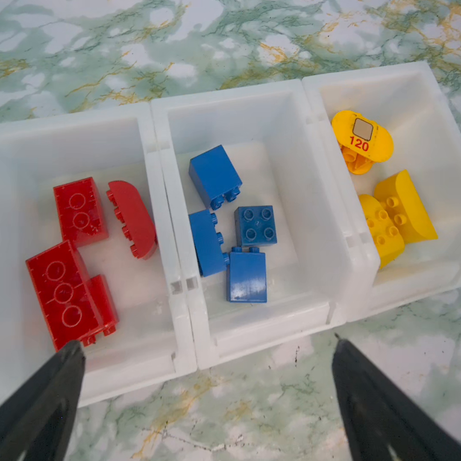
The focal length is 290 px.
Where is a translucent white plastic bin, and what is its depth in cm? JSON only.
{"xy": [27, 156], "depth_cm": 21.4}
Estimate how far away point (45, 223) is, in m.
0.251
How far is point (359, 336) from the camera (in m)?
0.255
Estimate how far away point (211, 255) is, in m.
0.226
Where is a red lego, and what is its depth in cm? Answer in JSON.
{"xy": [130, 209], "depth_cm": 23.0}
